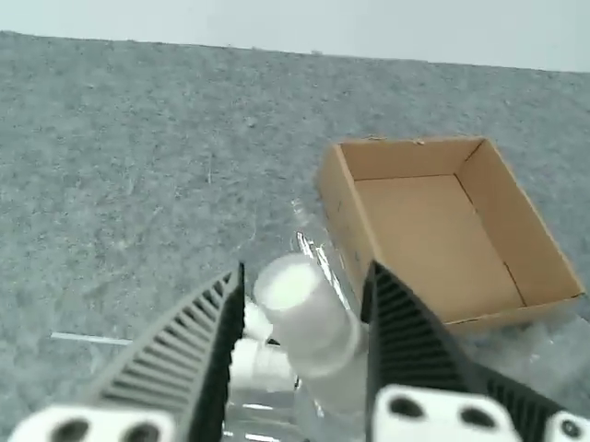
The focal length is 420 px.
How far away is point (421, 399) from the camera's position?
0.246 ft

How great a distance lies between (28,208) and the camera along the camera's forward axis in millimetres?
363

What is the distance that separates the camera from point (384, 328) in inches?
3.95

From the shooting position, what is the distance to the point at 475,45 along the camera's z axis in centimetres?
58.5

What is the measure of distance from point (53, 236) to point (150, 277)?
0.298 feet

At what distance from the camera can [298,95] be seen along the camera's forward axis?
50.3cm

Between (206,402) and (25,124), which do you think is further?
(25,124)

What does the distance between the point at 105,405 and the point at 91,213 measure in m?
0.330

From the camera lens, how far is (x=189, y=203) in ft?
1.276

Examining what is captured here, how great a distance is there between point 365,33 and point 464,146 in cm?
21.4

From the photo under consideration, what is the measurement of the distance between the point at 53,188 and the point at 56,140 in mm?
56

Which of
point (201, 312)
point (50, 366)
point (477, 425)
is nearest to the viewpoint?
point (477, 425)

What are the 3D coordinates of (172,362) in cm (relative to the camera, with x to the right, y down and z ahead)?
(-2.6, 3.0, 9.0)

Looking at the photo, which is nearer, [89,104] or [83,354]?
[83,354]

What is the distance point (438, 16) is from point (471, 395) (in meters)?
0.578

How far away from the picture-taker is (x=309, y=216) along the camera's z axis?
40.6cm

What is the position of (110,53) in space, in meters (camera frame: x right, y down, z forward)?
(-0.211, -0.197, 0.479)

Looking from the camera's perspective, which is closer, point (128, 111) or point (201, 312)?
point (201, 312)

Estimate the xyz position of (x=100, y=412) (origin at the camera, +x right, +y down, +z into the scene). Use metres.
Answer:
(-0.034, 0.033, 0.072)

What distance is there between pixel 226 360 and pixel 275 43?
1.699 feet

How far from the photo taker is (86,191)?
38.0 centimetres

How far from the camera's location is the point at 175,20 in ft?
1.655

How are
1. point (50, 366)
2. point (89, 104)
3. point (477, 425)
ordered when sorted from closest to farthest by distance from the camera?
1. point (477, 425)
2. point (50, 366)
3. point (89, 104)
